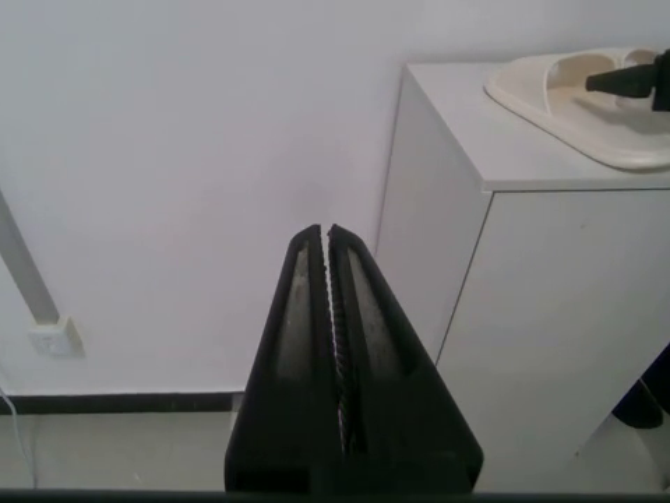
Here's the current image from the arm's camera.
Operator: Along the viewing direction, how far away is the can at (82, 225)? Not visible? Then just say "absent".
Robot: absent
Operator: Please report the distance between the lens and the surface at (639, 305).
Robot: 0.417 m
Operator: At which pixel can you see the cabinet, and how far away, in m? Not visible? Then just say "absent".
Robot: (543, 280), 0.375 m
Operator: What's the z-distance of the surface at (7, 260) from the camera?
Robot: 0.602 m
